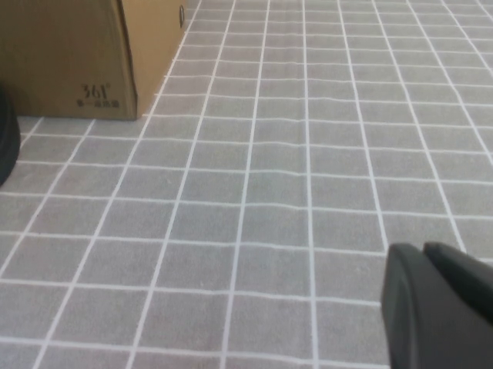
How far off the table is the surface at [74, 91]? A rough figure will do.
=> 29 millimeters
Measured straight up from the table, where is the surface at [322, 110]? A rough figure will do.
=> 0 millimeters
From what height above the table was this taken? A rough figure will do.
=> 225 millimeters
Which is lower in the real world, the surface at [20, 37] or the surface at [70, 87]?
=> the surface at [70, 87]
